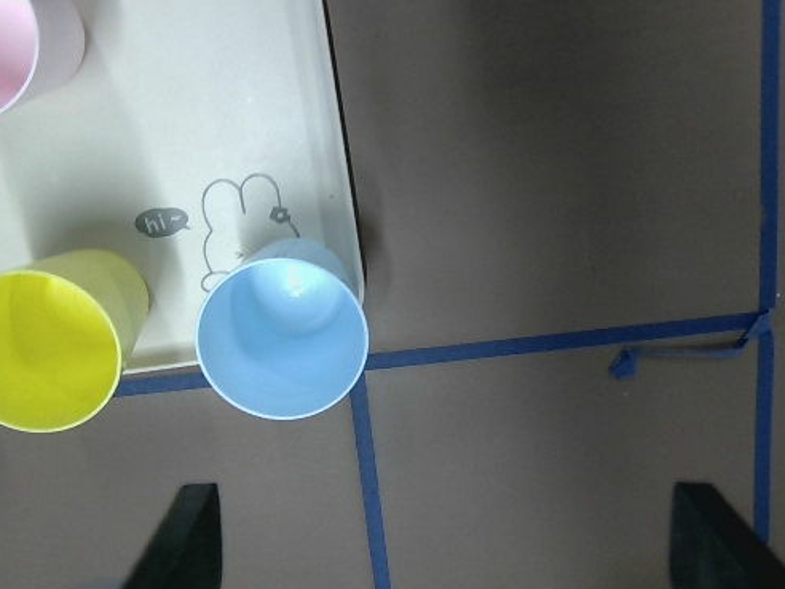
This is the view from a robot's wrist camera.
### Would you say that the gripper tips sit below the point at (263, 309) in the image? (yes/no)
yes

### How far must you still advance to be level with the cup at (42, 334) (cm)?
21.6 centimeters

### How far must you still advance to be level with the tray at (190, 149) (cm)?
23.9 centimeters

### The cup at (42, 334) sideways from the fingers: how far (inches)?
left 7.7 inches

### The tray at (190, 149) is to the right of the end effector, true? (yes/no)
no

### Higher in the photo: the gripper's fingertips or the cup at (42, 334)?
the cup at (42, 334)

